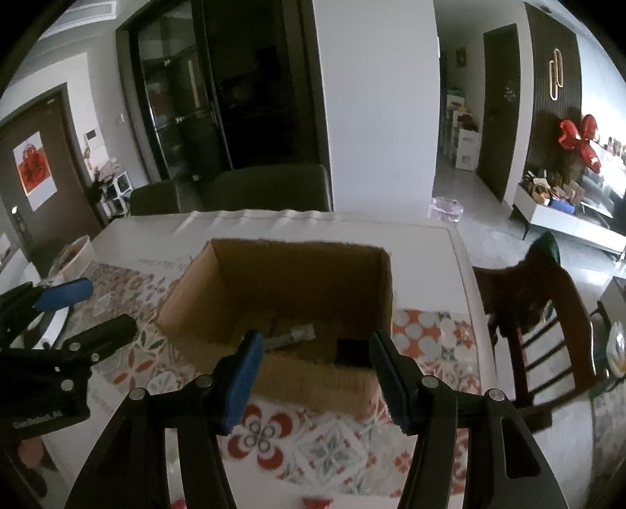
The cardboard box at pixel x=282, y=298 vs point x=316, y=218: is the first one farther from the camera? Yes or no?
No

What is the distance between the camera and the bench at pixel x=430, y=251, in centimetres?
47.3 centimetres

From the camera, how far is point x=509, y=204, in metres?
1.822 metres

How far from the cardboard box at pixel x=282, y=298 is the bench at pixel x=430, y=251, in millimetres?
328 millimetres

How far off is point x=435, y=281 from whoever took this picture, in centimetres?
41.1 centimetres

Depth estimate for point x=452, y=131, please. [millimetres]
2670 millimetres

